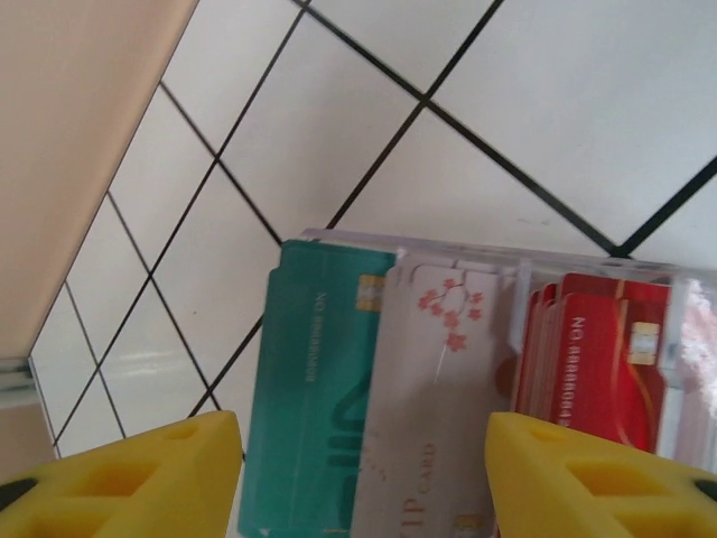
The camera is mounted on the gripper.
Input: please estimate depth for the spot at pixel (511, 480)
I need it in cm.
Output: 7.9 cm.
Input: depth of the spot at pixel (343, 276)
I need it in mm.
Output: Its depth is about 129 mm.
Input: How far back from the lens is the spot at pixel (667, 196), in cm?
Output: Approximately 13.7 cm.
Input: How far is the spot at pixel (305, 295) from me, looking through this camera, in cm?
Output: About 13.2 cm from the camera.
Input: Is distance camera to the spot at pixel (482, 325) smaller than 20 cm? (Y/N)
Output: Y.
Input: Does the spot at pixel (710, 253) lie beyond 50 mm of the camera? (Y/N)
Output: Y.
